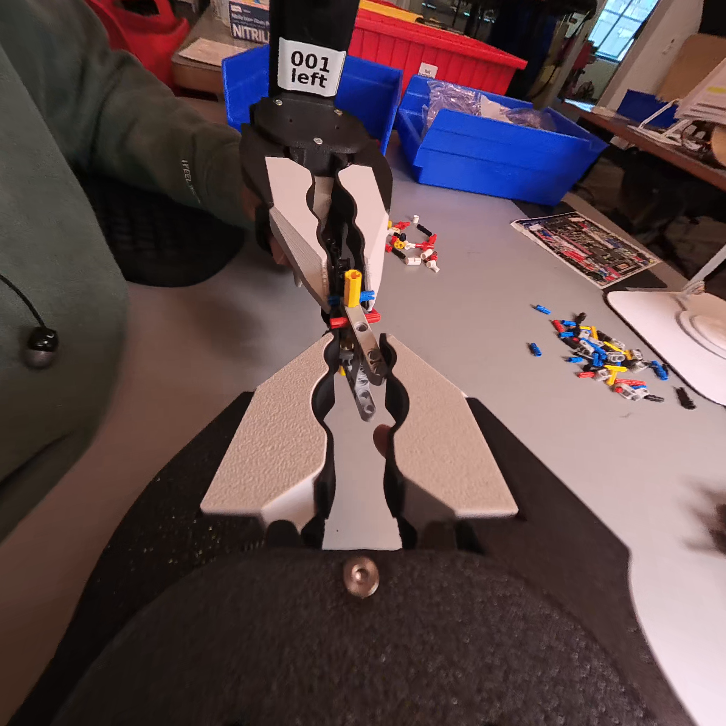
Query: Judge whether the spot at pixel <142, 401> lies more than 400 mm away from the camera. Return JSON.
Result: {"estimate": false}
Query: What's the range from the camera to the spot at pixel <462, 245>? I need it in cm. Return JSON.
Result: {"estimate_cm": 40.1}
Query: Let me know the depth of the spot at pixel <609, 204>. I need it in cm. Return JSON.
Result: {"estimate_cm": 253.4}
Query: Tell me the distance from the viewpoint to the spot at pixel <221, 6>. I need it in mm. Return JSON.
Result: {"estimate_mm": 809}
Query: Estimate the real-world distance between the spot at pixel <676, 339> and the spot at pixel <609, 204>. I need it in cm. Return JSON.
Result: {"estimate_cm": 305.3}
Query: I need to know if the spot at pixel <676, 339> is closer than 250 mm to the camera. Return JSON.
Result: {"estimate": false}
